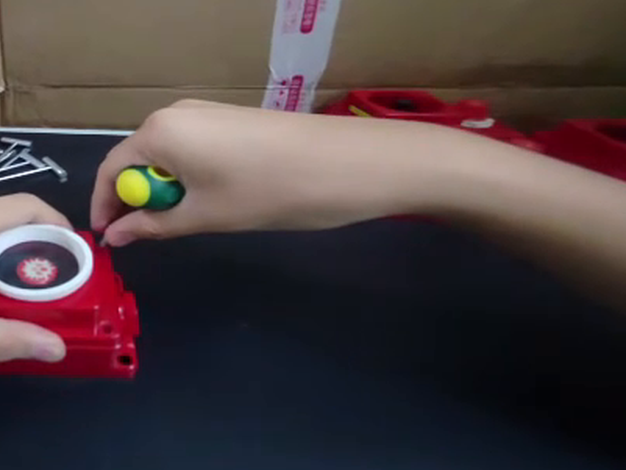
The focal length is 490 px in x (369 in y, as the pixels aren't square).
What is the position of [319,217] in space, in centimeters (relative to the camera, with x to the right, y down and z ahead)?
(0.4, -0.8, 22.5)

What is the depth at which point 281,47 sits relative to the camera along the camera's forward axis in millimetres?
422

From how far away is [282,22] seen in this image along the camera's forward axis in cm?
40.1

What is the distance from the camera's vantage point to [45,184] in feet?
1.180

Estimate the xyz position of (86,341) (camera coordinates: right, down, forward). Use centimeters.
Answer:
(-9.0, 6.9, 23.1)

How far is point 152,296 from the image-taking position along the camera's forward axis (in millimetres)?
296

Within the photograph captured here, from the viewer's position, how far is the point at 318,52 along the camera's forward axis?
0.437 m

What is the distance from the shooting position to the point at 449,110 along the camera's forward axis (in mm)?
466

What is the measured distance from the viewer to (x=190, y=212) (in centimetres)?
23.2

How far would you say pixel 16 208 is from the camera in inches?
8.29

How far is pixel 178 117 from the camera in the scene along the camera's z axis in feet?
0.685
